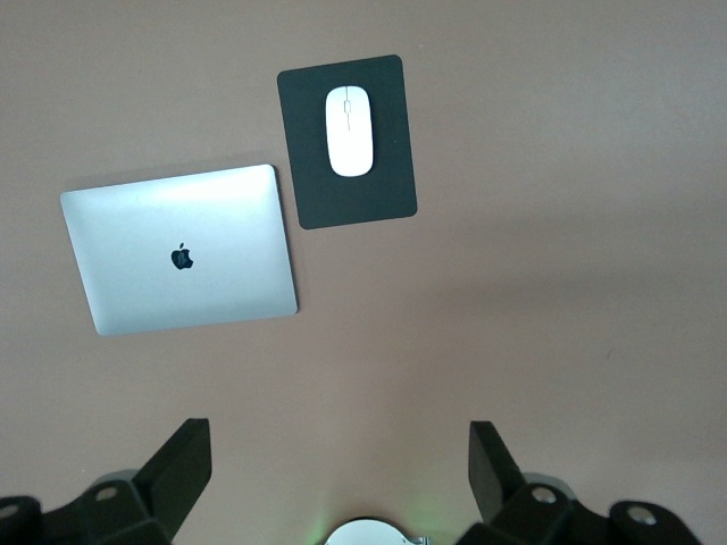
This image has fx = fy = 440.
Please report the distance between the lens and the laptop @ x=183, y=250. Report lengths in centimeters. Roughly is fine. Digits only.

61

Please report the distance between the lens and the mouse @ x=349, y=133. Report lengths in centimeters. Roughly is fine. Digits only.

57

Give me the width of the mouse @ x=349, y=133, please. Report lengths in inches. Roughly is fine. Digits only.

2

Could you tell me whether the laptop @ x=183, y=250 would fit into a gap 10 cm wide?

No

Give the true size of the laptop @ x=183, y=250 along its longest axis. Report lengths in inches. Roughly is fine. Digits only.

12

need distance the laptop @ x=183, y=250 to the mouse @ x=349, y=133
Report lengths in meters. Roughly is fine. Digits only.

0.28

